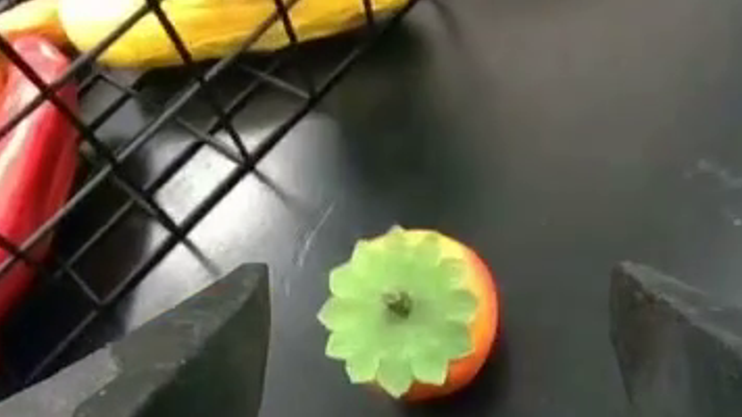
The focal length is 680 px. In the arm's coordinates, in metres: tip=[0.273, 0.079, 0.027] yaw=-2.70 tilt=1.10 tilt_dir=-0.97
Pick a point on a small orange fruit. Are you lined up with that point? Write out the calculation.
Small orange fruit: pixel (409, 311)
Where the gripper would land if lowered vertically: (464, 336)
Offset right in the image ≈ -0.010 m
Offset up in the image ≈ 0.006 m
Image right, in the arm's axes = (cos(yaw), sin(yaw)) = (cos(-2.70), sin(-2.70)) = (-0.904, -0.427)
Image up, in the arm's axes = (-sin(yaw), cos(yaw)) = (0.427, -0.904)
Move = offset right × image right + offset up × image up = -0.010 × (-0.904, -0.427) + 0.006 × (0.427, -0.904) = (0.012, -0.001) m
New position = tip + move = (0.273, 0.079) + (0.012, -0.001) = (0.285, 0.078) m
Distance to move = √(0.012² + (-0.001)²) = 0.012 m
Lined up (within 0.02 m)? 0.012 < 0.02, so yes
